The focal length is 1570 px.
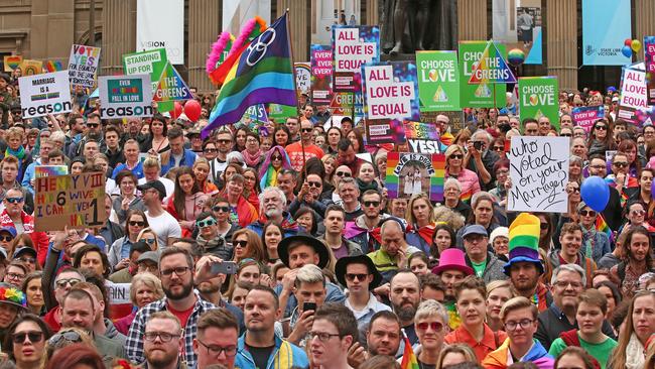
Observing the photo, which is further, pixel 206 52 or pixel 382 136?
pixel 206 52

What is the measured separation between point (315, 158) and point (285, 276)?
572 centimetres

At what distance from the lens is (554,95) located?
21250 mm

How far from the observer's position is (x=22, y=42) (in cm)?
5059

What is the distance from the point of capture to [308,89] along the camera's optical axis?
98.2 feet

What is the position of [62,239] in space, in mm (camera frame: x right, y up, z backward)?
(-2125, -441, -12641)

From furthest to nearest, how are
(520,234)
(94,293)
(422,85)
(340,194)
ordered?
1. (422,85)
2. (340,194)
3. (520,234)
4. (94,293)

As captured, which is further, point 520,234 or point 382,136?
point 382,136

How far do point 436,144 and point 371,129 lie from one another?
0.84 meters

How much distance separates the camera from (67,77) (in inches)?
822

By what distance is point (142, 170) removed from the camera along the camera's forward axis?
17.5 m

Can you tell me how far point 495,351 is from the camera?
385 inches

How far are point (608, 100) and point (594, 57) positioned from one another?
37.4 ft

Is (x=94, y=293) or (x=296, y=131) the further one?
(x=296, y=131)

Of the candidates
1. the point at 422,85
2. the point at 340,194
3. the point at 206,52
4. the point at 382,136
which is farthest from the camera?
the point at 206,52

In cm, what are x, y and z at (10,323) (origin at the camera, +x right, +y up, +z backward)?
(-212, -93, -1052)

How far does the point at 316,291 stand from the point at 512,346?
1319 millimetres

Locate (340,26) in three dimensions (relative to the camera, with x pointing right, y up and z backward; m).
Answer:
(0.18, 2.23, -22.30)

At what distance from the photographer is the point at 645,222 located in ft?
48.3

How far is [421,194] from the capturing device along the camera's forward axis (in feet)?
47.4

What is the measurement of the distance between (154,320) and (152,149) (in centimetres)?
1025

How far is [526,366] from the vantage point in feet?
26.3

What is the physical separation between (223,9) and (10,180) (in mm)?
26194
